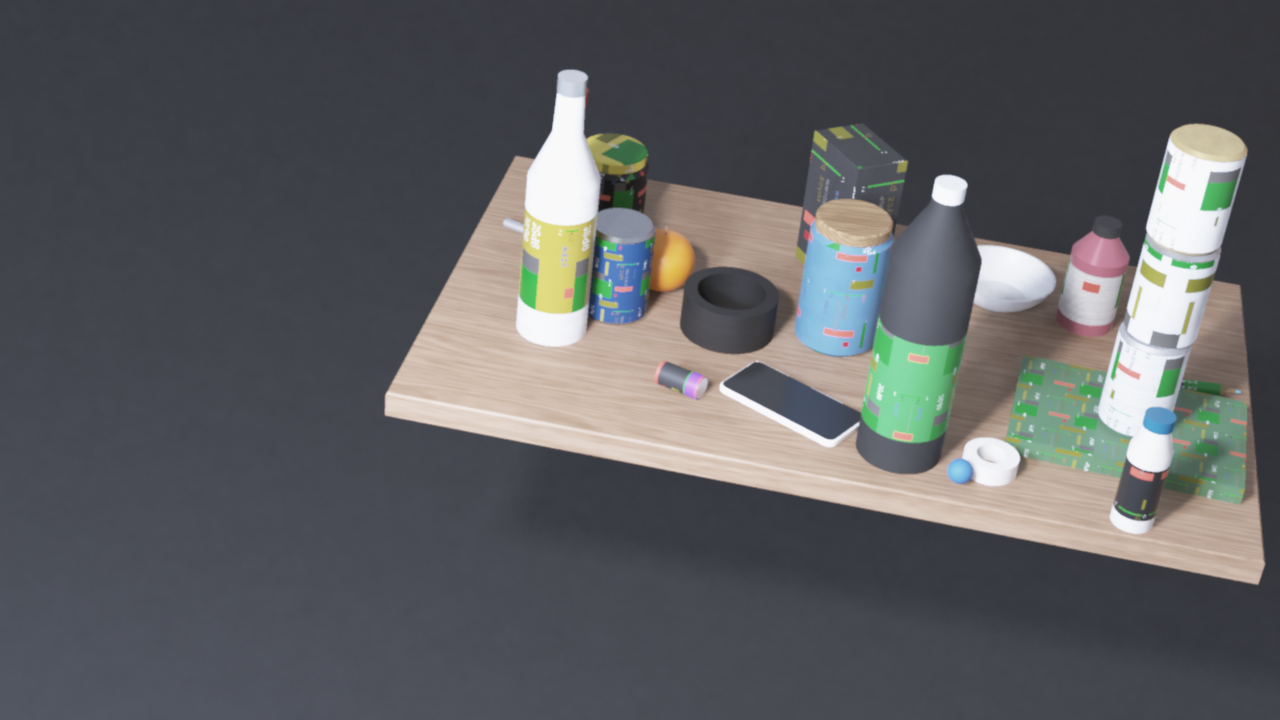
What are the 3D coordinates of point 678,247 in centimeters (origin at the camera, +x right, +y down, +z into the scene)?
(4.3, -12.5, 235.5)

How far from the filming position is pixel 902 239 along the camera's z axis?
2036 millimetres

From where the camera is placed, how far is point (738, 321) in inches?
89.43

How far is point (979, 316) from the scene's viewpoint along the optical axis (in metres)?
2.41

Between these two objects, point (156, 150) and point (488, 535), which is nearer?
point (488, 535)

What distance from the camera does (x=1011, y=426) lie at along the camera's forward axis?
219.2cm

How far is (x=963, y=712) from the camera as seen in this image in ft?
9.15

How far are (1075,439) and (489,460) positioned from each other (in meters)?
1.18

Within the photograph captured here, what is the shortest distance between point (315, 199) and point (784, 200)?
0.86 m

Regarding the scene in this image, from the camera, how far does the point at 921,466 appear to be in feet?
7.01

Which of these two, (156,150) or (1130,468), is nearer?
(1130,468)

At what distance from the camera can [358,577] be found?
9.520 ft

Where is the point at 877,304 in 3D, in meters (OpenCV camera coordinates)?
(0.256, -0.060, 2.287)

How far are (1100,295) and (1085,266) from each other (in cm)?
3.9

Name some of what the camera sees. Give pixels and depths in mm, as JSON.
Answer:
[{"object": "can", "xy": [1169, 296], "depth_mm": 2099}]

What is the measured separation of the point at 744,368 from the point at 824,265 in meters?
0.14

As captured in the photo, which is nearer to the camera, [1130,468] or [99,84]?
[1130,468]

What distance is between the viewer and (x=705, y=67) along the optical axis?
171.92 inches
